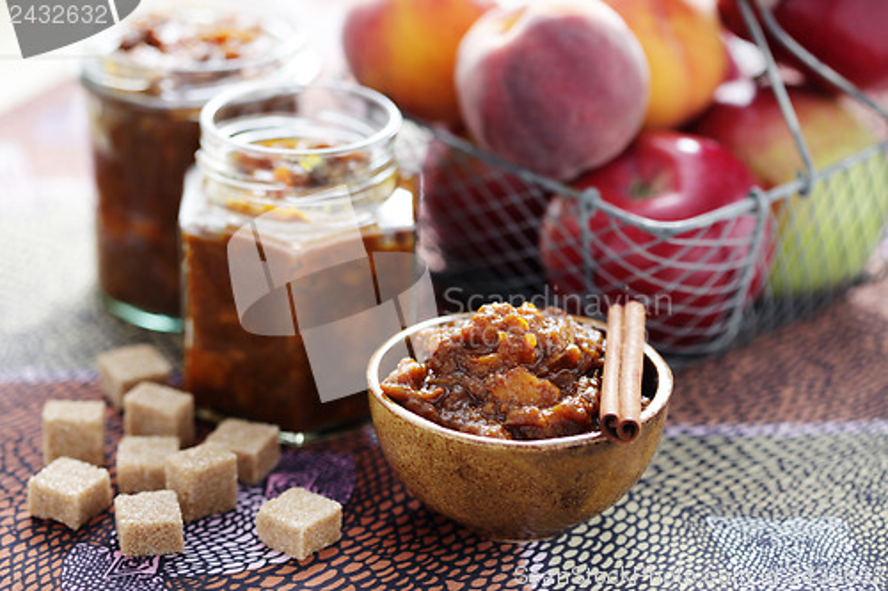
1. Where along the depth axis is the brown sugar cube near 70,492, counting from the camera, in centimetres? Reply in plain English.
It's about 42.8 cm away.
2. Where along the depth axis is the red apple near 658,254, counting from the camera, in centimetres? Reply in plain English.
It's about 50.0 cm away.
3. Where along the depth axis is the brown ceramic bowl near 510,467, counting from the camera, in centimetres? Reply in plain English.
It's about 39.8 cm away.
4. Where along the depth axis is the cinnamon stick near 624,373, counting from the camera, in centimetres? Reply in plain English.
It's about 41.6 cm away.
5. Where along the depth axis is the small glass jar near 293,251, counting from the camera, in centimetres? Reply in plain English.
It's about 45.1 cm away.
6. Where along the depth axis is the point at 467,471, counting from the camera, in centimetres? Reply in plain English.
It's about 40.2 cm away.
